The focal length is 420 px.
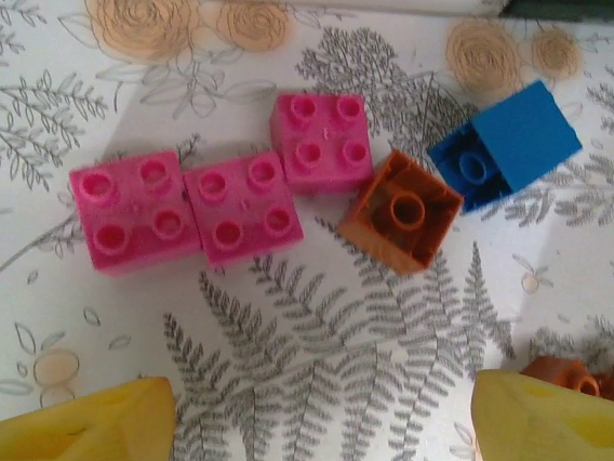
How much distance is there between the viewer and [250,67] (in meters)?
0.17

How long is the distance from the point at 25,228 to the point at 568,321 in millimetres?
212

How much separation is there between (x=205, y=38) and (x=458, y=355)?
15.8cm

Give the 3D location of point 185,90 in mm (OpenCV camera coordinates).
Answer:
(-45, -52, 159)

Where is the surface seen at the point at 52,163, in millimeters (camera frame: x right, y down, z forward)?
(-86, -22, 143)

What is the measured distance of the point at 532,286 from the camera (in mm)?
176

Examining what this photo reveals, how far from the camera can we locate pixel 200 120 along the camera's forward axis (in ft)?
0.52

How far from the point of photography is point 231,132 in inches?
6.28

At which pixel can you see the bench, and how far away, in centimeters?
(322, 348), 15.1 centimeters

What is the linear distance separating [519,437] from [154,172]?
0.12 meters

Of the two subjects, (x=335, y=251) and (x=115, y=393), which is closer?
(x=115, y=393)

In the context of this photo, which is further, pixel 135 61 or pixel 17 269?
pixel 135 61

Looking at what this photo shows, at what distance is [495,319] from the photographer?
169 millimetres

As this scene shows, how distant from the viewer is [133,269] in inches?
5.54

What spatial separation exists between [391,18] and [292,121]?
83 millimetres

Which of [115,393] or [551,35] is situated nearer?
[115,393]

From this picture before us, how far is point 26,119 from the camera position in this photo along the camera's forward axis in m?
0.14

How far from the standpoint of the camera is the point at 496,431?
0.08m
